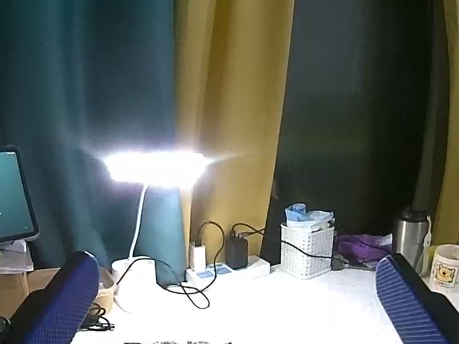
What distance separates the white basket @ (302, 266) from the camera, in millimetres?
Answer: 715 millimetres.
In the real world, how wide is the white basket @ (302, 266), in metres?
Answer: 0.12 metres.
